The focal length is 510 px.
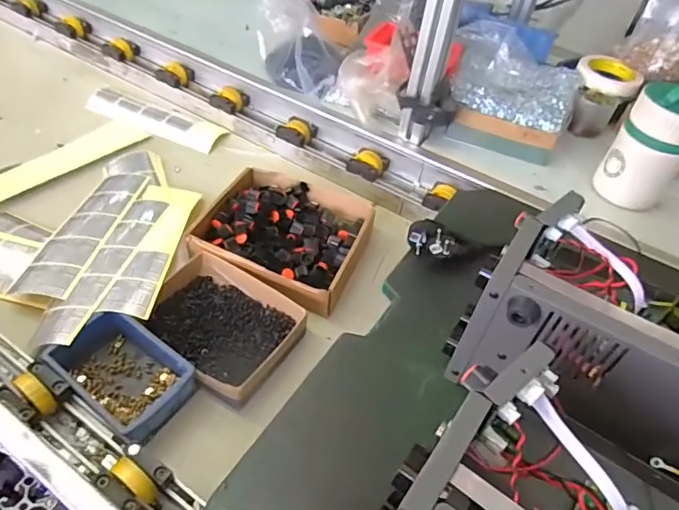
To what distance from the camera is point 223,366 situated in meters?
0.565

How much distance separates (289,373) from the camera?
0.608 metres

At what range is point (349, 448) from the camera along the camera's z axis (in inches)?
18.18

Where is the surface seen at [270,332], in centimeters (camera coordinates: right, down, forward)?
(-8.4, 9.3, 60.8)

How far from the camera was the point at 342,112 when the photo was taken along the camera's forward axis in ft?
2.868

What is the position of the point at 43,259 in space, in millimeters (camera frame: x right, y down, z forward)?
(-393, 6, 659)

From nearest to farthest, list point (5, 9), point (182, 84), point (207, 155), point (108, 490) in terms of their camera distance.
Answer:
point (108, 490) < point (207, 155) < point (182, 84) < point (5, 9)

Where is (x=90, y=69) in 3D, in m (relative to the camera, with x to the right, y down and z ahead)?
(-0.516, -0.384, 1.032)

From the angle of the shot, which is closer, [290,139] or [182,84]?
[290,139]

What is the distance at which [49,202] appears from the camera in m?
0.767

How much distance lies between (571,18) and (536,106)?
77.8cm

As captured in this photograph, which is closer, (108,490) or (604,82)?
(108,490)

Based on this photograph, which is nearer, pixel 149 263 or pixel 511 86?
pixel 149 263

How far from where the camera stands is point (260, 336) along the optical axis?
601 mm

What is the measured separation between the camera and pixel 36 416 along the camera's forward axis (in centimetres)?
48.6

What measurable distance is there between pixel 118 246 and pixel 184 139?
0.958ft

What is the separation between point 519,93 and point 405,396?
55.1 cm

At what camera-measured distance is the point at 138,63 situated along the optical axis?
99.7 cm

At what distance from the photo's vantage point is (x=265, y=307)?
2.101 feet

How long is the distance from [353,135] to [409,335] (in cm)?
45.1

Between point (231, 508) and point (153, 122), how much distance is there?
0.718 m

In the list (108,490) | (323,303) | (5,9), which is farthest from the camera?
(5,9)

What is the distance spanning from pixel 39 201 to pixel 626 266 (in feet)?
2.580
